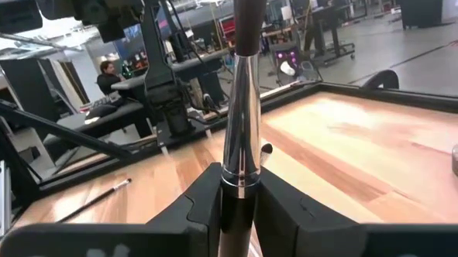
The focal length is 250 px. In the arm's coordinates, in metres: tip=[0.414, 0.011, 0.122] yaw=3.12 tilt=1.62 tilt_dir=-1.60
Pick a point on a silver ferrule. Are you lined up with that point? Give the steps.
Silver ferrule: pixel (242, 145)
Where the gripper would land if lowered straight down: below the picture
Error right in the picture ≈ 0.005 m
Error up in the picture ≈ -0.023 m (measured parallel to the ground, though from here the point appears above the landing spot)
Picture right, in the arm's axes = (cos(yaw), sin(yaw)) = (cos(3.12), sin(3.12)) = (-1.000, 0.022)
Picture up, in the arm's axes = (-sin(yaw), cos(yaw)) = (-0.022, -1.000)
Move = error right · picture right + error up · picture up = 0.005 · (-1.000, 0.022) + (-0.023) · (-0.022, -1.000) = (-0.004, 0.023) m
New position = tip + move = (0.414, 0.011) + (-0.004, 0.023) = (0.410, 0.034) m
Distance to move = √((-0.004)² + 0.023²) = 0.023 m
Lined up (within 0.02 m)? 0.023 ≥ 0.02, so no
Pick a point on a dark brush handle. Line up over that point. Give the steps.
Dark brush handle: pixel (250, 27)
Where the gripper would land if lowered straight down: below the picture
Error right in the picture ≈ 0.015 m
Error up in the picture ≈ -0.029 m (measured parallel to the ground, though from here the point appears above the landing spot)
Picture right, in the arm's axes = (cos(yaw), sin(yaw)) = (cos(3.12), sin(3.12)) = (-1.000, 0.022)
Picture up, in the arm's axes = (-sin(yaw), cos(yaw)) = (-0.022, -1.000)
Move = error right · picture right + error up · picture up = 0.015 · (-1.000, 0.022) + (-0.029) · (-0.022, -1.000) = (-0.014, 0.029) m
New position = tip + move = (0.414, 0.011) + (-0.014, 0.029) = (0.400, 0.040) m
Distance to move = √((-0.014)² + 0.029²) = 0.032 m
Lined up to begin with (within 0.02 m)? 0.032 ≥ 0.02, so no
